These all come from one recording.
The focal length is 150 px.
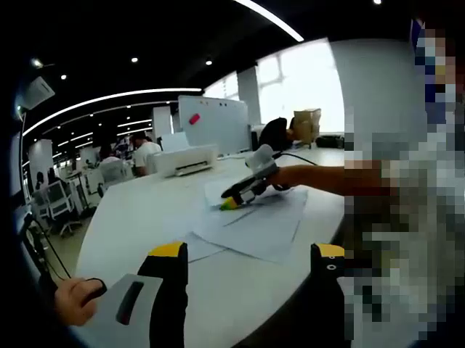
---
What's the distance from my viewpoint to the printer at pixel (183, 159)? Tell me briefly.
It's about 0.90 meters away.
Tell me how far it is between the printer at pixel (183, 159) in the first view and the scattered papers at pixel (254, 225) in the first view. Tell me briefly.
Roughly 0.74 meters.
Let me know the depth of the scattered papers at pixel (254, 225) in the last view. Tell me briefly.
0.32 meters or so.
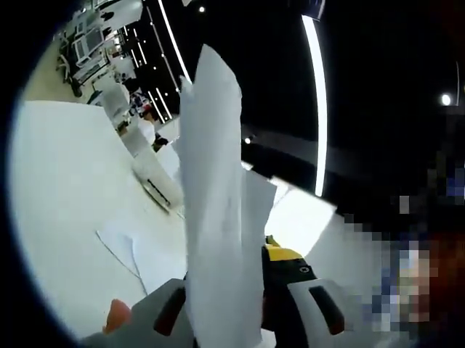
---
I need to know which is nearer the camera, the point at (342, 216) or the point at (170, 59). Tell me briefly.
The point at (342, 216).
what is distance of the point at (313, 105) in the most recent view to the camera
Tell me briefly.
Somewhere near 2.11 meters.
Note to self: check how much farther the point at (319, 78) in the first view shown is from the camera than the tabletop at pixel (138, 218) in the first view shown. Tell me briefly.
1.73 meters farther.
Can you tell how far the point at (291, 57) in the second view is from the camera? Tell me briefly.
The point at (291, 57) in the second view sits about 1.73 meters away.
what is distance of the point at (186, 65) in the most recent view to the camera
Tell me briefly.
The point at (186, 65) in the most recent view sits about 3.10 meters away.
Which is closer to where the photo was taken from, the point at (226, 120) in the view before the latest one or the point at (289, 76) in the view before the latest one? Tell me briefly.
That's the point at (226, 120) in the view before the latest one.
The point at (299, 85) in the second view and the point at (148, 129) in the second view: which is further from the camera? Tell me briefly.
Farther: the point at (299, 85) in the second view
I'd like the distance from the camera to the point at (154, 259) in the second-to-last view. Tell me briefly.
Estimated at 0.07 meters.
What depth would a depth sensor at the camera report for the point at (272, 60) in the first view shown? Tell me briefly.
I'd say 2.64 meters.
